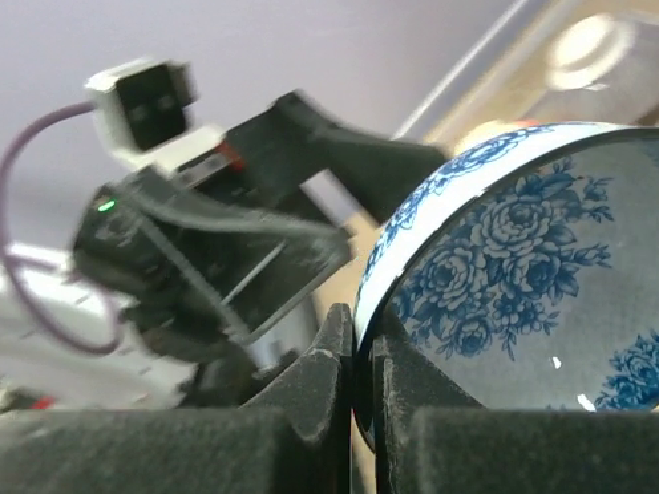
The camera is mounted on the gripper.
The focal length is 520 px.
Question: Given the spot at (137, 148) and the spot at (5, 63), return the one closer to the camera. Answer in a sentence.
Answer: Pretty sure it's the spot at (137, 148).

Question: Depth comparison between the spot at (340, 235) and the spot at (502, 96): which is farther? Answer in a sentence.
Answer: I think the spot at (502, 96).

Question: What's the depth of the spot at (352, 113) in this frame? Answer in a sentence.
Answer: Its depth is about 74.4cm.

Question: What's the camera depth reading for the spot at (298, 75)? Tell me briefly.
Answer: 70.8cm, roughly.

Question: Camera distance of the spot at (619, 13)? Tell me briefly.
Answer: Roughly 53.4cm.

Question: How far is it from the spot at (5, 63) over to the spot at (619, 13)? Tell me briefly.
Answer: Approximately 70.2cm.

